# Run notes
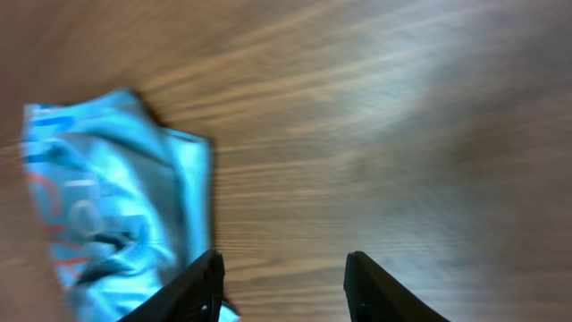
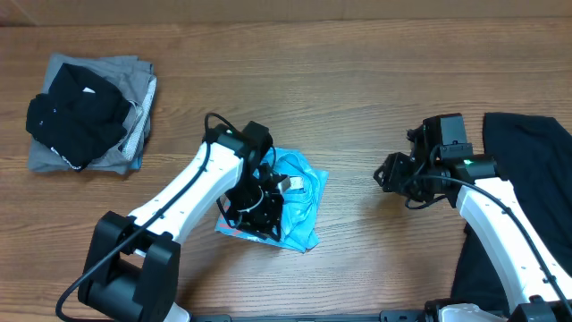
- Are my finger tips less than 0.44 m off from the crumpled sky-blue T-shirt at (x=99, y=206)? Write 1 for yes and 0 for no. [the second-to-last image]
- 1
